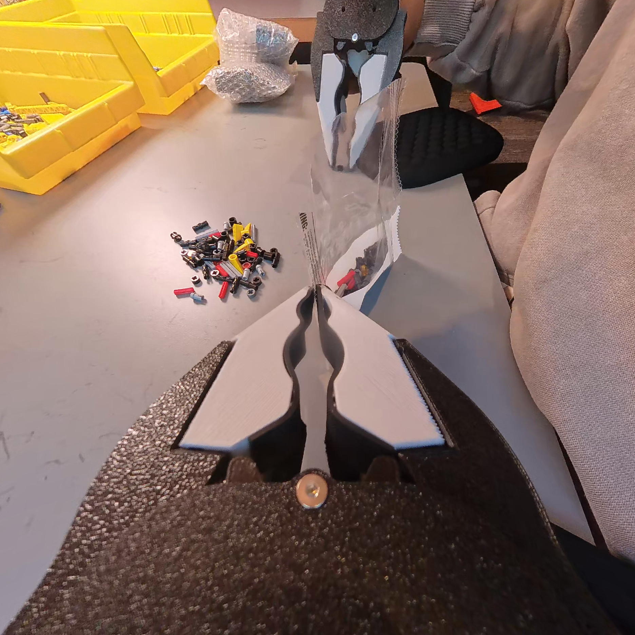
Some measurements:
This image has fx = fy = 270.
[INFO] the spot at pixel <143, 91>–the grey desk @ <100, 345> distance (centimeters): 41.8
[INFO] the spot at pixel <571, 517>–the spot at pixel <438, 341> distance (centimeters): 11.3
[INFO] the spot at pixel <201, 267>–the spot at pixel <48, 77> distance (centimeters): 44.2
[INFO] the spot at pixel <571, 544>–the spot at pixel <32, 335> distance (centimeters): 36.2
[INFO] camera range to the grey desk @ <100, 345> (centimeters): 20.9
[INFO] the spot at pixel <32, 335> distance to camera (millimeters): 216
